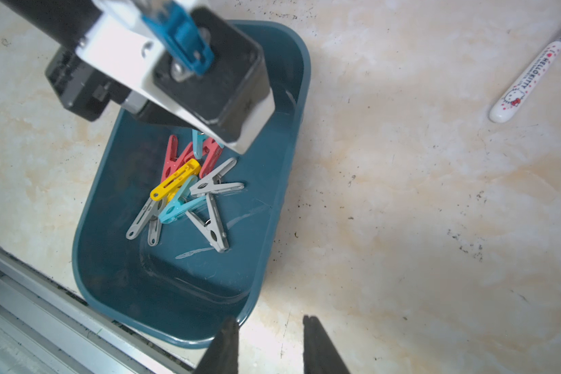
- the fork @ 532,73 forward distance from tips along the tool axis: 15 cm
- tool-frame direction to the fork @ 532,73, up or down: up
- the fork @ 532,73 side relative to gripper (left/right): right
